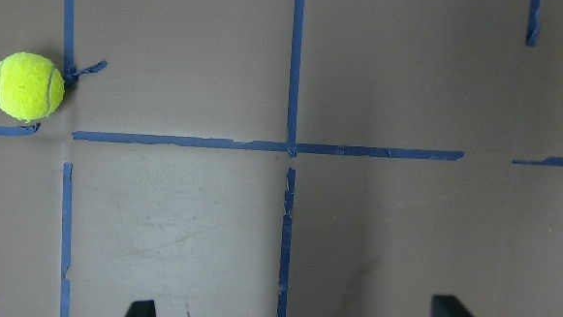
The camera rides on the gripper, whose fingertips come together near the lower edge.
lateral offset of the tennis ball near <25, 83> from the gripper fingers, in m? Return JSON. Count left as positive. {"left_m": 0.228}
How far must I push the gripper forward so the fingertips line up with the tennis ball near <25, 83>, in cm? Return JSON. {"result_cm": 26.6}
